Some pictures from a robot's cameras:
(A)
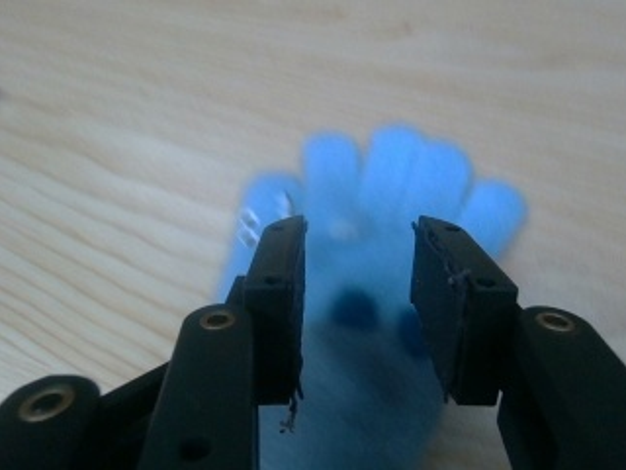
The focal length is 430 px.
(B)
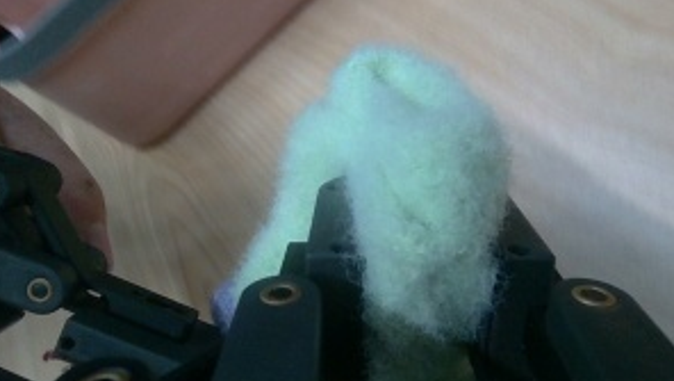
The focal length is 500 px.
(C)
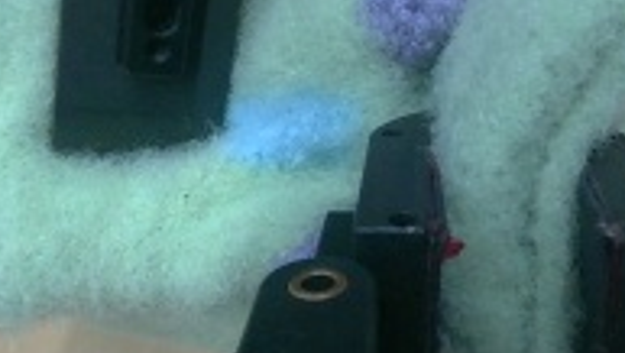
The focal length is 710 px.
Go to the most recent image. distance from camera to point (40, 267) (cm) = 10
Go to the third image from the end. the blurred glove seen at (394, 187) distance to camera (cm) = 14
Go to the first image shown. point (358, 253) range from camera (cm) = 13
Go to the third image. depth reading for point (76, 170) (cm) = 10
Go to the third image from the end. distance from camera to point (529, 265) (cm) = 13
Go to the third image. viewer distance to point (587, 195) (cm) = 8
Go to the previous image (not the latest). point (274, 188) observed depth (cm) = 23
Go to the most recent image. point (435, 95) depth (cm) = 10
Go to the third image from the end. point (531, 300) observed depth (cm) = 13
